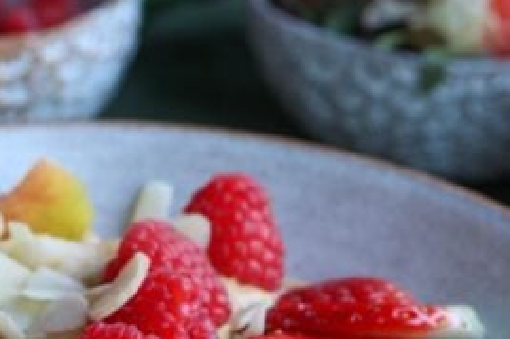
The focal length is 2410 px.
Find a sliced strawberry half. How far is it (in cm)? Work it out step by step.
Pixel: (370, 313)
Edge pixels: (273, 305), (482, 324)
Apparent span = sqrt((482 - 273)^2 + (324 - 305)^2) = 210 px
True span: about 4.3 cm
Depth = focal length * true span / apparent span = 2410 * 4.3 / 210 = 49.3 cm
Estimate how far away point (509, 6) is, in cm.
64.4
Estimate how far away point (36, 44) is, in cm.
64.5
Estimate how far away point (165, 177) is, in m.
0.568
